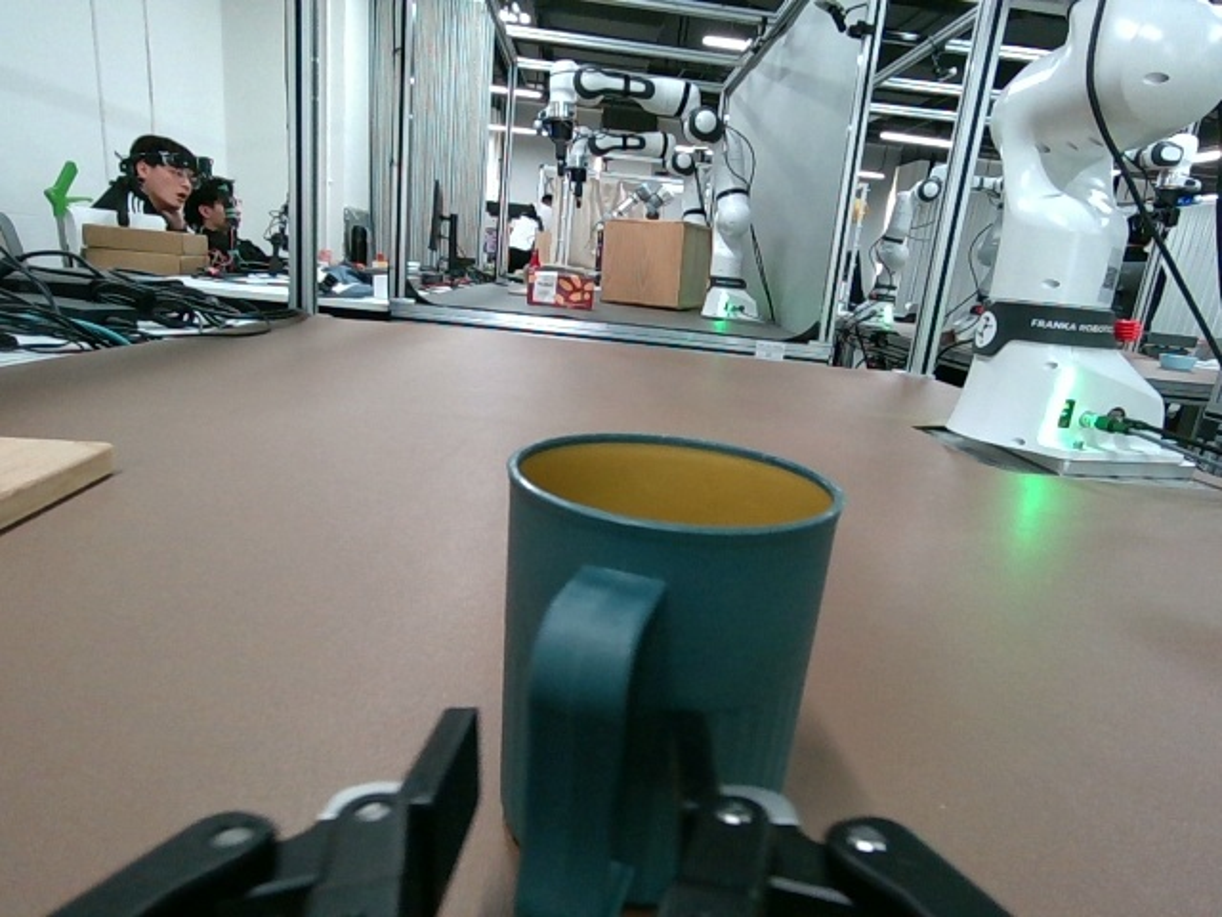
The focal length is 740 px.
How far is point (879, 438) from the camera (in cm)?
75.6
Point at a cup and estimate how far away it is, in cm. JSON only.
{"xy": [669, 558], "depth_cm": 14.7}
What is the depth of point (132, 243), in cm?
224.9
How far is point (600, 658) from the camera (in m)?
0.128
